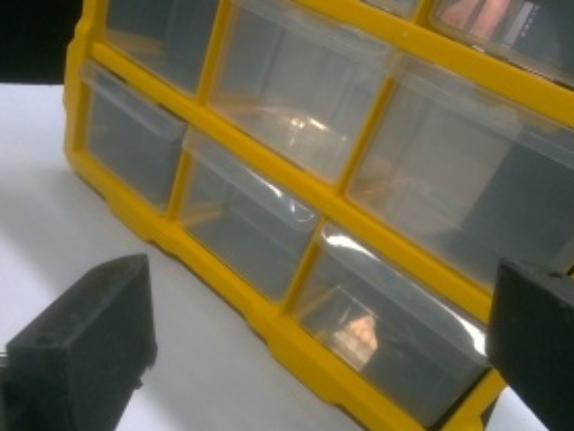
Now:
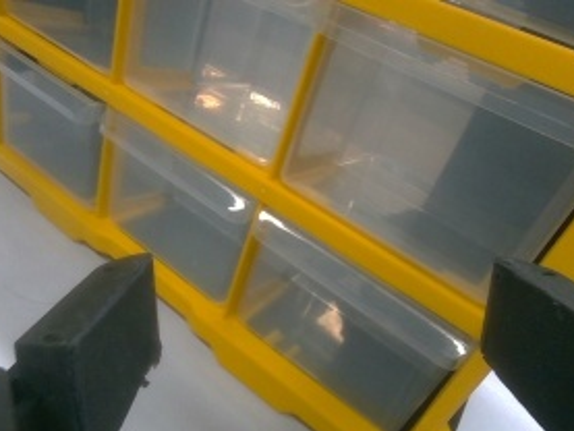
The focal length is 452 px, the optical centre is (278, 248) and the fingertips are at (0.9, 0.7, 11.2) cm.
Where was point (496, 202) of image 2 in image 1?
[530, 224]
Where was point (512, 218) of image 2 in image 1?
[544, 240]
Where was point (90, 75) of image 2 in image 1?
[175, 97]
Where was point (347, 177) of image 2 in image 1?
[395, 198]
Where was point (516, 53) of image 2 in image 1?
[557, 104]
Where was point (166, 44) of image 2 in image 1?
[241, 73]
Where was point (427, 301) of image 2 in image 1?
[468, 306]
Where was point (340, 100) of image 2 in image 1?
[395, 131]
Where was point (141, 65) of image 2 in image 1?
[220, 91]
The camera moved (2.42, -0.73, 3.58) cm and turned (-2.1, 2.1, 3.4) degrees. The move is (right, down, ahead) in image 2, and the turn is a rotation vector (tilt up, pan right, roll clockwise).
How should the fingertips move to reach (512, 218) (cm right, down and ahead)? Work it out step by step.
Same point in image 1: (544, 240)
Lens distortion: small
With the camera's turn undone = (544, 240) rotated by (2.1, -2.1, -3.4) degrees = (521, 209)
Disparity in x = 521 - 512 = 9 px, too small to triangulate
Estimated depth ≈ 17.0 cm
Right of the camera = (x - centre x) * depth / focal length = (512 - 278) * 17.0 / 452 = 8.8 cm
Down from the camera = (y - centre y) * depth / focal length = (218 - 248) * 17.0 / 452 = -1.1 cm
From the fingertips = (right, down, depth) - fingertips = (8.8, -1.1, 17.0) - (0.9, 0.7, 11.2) = (7.9, -1.8, 5.8) cm
Would the fingertips close on that exact spot? no
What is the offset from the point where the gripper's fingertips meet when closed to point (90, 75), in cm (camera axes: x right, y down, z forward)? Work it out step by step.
Same point in image 1: (175, 97)
Lens distortion: small
With the camera's turn undone = (175, 97) rotated by (2.1, -2.1, -3.4) degrees = (146, 84)
Disparity in x = 146 - 90 = 56 px
Pixels from centre = 146 - 278 = -132 px
Depth = (focal length * move right - pixels from centre * move ahead) / disparity = (452 * 2.42 - (-132) * 3.58) / 56 = (1093.84 - (-472.56)) / 56 = 1566.4 / 56 = 28.0 cm
Right of the camera ≈ -11.7 cm
Down from the camera ≈ -10.8 cm
From the fingertips = (right, down, depth) - fingertips = (-11.7, -10.8, 28.0) - (0.9, 0.7, 11.2) = (-12.6, -11.5, 16.8) cm
Would the fingertips close on that exact spot? no
